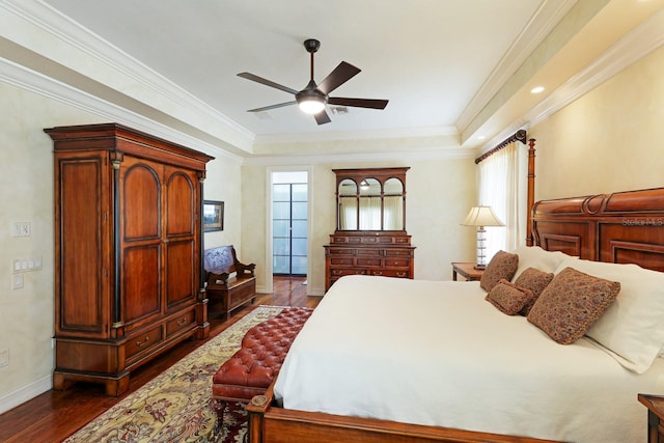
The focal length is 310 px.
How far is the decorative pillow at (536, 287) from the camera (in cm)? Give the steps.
Opposite edges: (552, 272), (522, 315)
Real span ≈ 34.6 cm
Span in the image = √((552 - 522)² + (315 - 272)²) = 52 px
Depth = focal length × real span / span in the image = 310 × 34.6 / 52 = 206.3 cm
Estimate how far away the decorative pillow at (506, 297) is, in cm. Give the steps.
Opposite edges: (493, 286), (523, 309)
Real span ≈ 25.2 cm
Span in the image = √((523 - 493)² + (309 - 286)²) = 38 px
Depth = focal length × real span / span in the image = 310 × 25.2 / 38 = 205.6 cm
